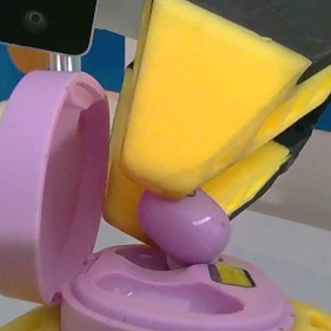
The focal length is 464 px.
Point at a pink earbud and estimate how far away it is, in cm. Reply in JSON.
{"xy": [185, 227], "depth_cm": 9.1}
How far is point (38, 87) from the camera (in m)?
0.07
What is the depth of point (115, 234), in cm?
64.2
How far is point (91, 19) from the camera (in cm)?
16.2
